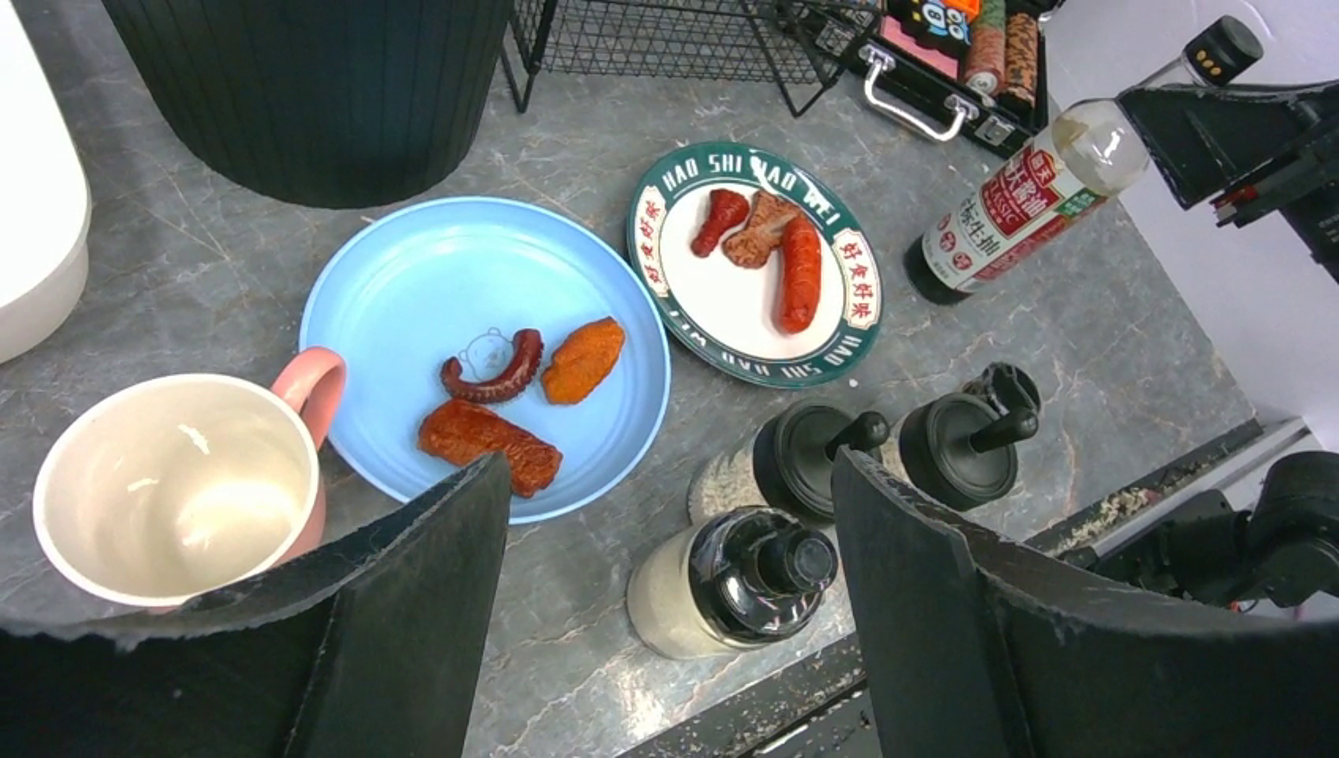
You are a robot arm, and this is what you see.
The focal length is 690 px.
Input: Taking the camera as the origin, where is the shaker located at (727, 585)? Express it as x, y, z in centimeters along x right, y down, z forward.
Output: (1.9, 8.4, 28.4)
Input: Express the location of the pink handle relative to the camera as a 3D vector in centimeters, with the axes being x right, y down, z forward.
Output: (-15.1, 0.2, 27.5)
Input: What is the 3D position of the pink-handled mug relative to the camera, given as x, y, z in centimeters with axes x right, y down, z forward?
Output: (-21.6, 4.8, 29.1)
